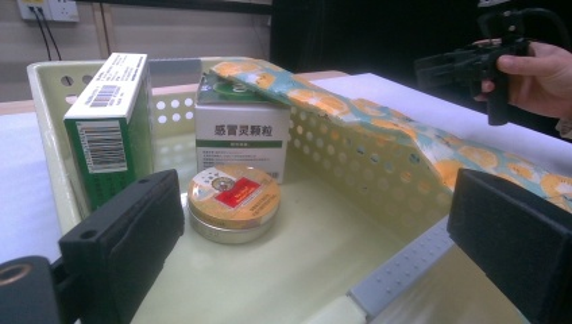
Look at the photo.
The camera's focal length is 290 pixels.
Please tell me the depth of point column 38, row 176 as seen from the camera. Tell me briefly.
I'd estimate 25 centimetres.

What is the direct line distance between point column 34, row 61 and point column 373, row 138? Tell me briefly.
Estimated: 144 centimetres.

distance from camera to point column 236, row 101? Tell me briefly.
About 23 centimetres.

Camera-to-point column 467, row 227 range? Tell me briefly.
I'd estimate 9 centimetres.

Can you tell how far point column 371, row 195 is from the camera? Tell me briefly.
I'd say 25 centimetres.

Now find how far point column 38, row 176 is from point column 236, row 101. Tell me briefly.
My estimate is 19 centimetres.

Could you check if point column 373, row 138 is closer to the camera than 10 centimetres?
no

Calculate the distance from point column 371, row 195 to point column 383, row 180. Tell me briefly.
Best guess: 2 centimetres.

